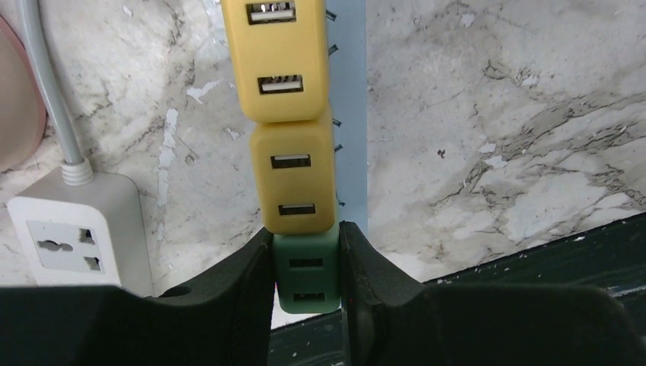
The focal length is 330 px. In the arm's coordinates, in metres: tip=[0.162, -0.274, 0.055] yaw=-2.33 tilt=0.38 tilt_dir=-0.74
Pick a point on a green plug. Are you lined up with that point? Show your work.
Green plug: at (307, 278)
Where the gripper would land: (309, 228)
Error right in the image: about 0.000 m
Error up in the image: about -0.001 m
Image right, in the arm's axes = (cos(yaw), sin(yaw)) = (cos(-2.33), sin(-2.33)) = (-0.688, -0.725)
Image up, in the arm's axes = (-sin(yaw), cos(yaw)) = (0.725, -0.688)
Move = error right * image right + error up * image up = 0.000 * (-0.688, -0.725) + (-0.001) * (0.725, -0.688) = (-0.001, 0.001) m
Goal = tip + move = (0.162, -0.274) + (-0.001, 0.001) = (0.161, -0.273) m
Length of the move = sqrt((-0.001)^2 + 0.001^2) = 0.001 m
Lined up (within 0.02 m)? 0.001 < 0.02, so yes
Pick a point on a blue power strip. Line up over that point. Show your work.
Blue power strip: at (350, 114)
Where the gripper would land: (309, 228)
Error right in the image: about 0.017 m
Error up in the image: about 0.048 m
Image right, in the arm's axes = (cos(yaw), sin(yaw)) = (cos(-2.33), sin(-2.33)) = (-0.688, -0.725)
Image up, in the arm's axes = (-sin(yaw), cos(yaw)) = (0.725, -0.688)
Move = error right * image right + error up * image up = 0.017 * (-0.688, -0.725) + 0.048 * (0.725, -0.688) = (0.023, -0.045) m
Goal = tip + move = (0.162, -0.274) + (0.023, -0.045) = (0.185, -0.319) m
Length of the move = sqrt(0.023^2 + (-0.045)^2) = 0.051 m
Already lined up (within 0.02 m)? 0.051 >= 0.02, so no
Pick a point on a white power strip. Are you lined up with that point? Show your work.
White power strip: at (76, 232)
Where the gripper would land: (309, 228)
Error right in the image: about -0.123 m
Error up in the image: about -0.015 m
Image right, in the arm's axes = (cos(yaw), sin(yaw)) = (cos(-2.33), sin(-2.33)) = (-0.688, -0.725)
Image up, in the arm's axes = (-sin(yaw), cos(yaw)) = (0.725, -0.688)
Move = error right * image right + error up * image up = -0.123 * (-0.688, -0.725) + (-0.015) * (0.725, -0.688) = (0.074, 0.099) m
Goal = tip + move = (0.162, -0.274) + (0.074, 0.099) = (0.236, -0.175) m
Length of the move = sqrt(0.074^2 + 0.099^2) = 0.124 m
Lined up (within 0.02 m)? 0.124 >= 0.02, so no
